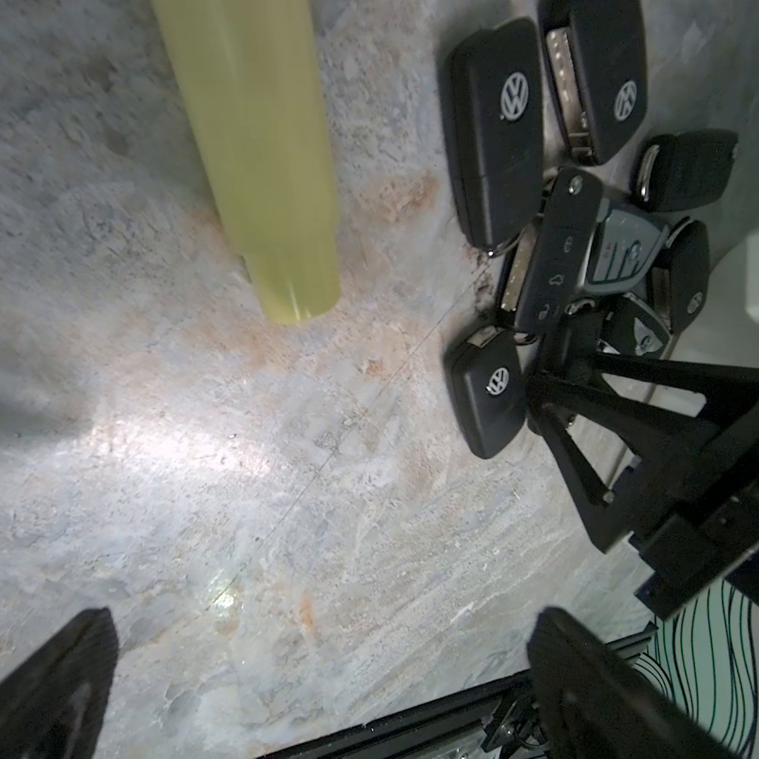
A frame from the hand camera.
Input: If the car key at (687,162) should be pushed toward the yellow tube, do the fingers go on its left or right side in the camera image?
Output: right
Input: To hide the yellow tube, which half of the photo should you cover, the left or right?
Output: left
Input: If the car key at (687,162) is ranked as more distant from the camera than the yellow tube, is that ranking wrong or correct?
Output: correct
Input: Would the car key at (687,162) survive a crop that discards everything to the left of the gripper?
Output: yes
